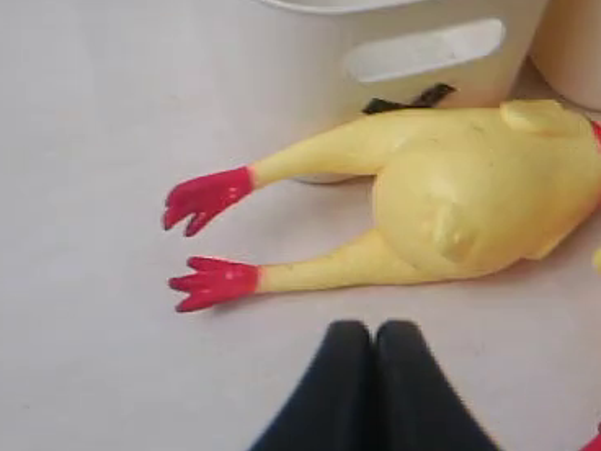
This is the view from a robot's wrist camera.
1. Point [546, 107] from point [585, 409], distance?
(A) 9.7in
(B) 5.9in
(B)
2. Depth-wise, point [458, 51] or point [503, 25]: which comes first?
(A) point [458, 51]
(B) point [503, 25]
(B)
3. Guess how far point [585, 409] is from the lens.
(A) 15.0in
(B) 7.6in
(A)
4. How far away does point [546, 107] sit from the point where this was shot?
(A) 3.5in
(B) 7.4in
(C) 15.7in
(C)
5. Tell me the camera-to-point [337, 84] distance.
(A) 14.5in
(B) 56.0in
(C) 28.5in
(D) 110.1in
(A)
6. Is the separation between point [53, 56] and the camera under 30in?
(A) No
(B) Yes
(B)
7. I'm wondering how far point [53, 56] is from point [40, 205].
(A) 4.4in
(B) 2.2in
(A)
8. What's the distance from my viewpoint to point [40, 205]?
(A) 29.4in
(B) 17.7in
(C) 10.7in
(B)
